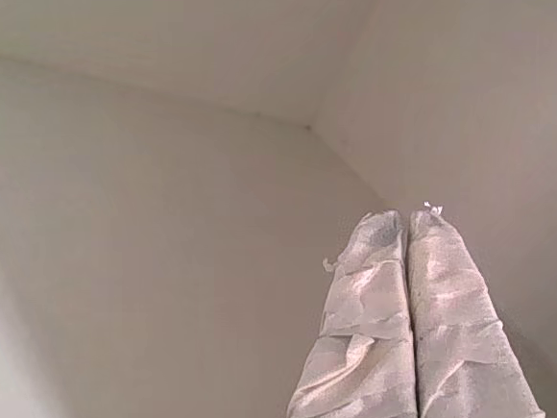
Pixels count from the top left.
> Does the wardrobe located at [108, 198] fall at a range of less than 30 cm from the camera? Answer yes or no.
no
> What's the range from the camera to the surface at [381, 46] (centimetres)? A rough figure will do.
71 cm
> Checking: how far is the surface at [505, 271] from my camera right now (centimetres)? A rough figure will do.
57 cm
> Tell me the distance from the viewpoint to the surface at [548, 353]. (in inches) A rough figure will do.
21 in
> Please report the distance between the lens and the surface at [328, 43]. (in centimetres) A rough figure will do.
73 cm
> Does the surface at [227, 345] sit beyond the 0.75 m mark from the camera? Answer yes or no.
no
